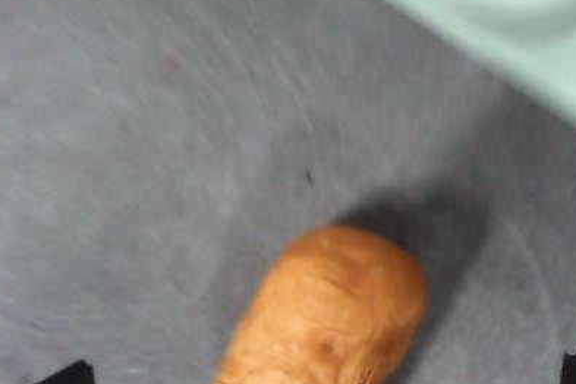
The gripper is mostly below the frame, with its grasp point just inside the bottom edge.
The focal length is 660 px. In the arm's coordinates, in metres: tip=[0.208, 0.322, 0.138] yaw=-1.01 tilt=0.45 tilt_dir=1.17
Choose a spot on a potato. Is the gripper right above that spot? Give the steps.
Potato: pixel (315, 378)
Where the gripper would land: (390, 326)
Offset right in the picture ≈ -0.020 m
Offset up in the picture ≈ -0.016 m
Picture right, in the arm's axes = (cos(yaw), sin(yaw)) = (cos(-1.01), sin(-1.01)) = (0.532, -0.847)
Picture up, in the arm's axes = (-sin(yaw), cos(yaw)) = (0.847, 0.532)
Move = offset right * picture right + offset up * picture up = -0.020 * (0.532, -0.847) + (-0.016) * (0.847, 0.532) = (-0.024, 0.008) m
New position = tip + move = (0.208, 0.322) + (-0.024, 0.008) = (0.184, 0.330) m
Distance to move = sqrt((-0.024)^2 + 0.008^2) = 0.025 m
Lined up (within 0.02 m)? 0.025 >= 0.02, so no
